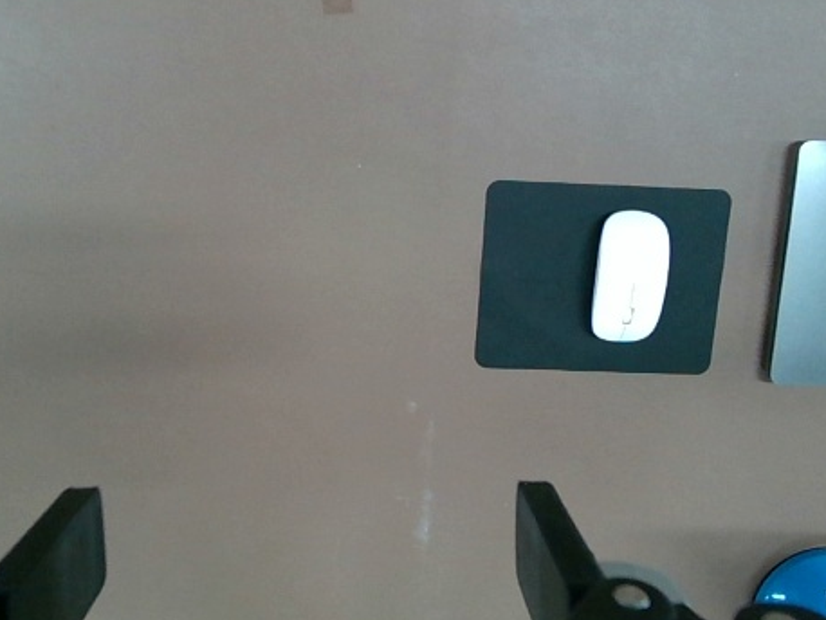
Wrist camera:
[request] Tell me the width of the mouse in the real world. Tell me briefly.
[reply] roughly 59 mm
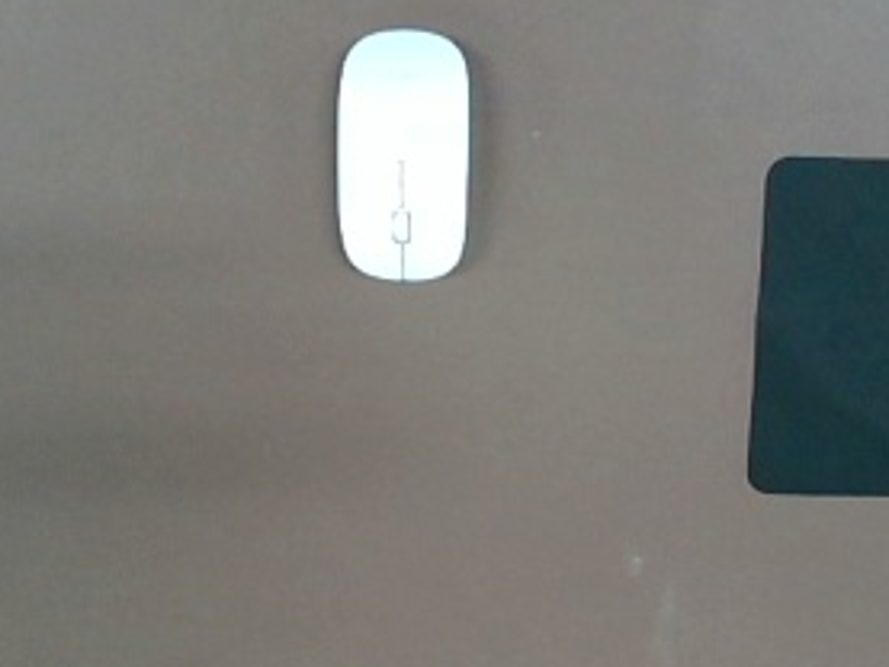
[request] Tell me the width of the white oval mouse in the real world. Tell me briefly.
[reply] roughly 57 mm
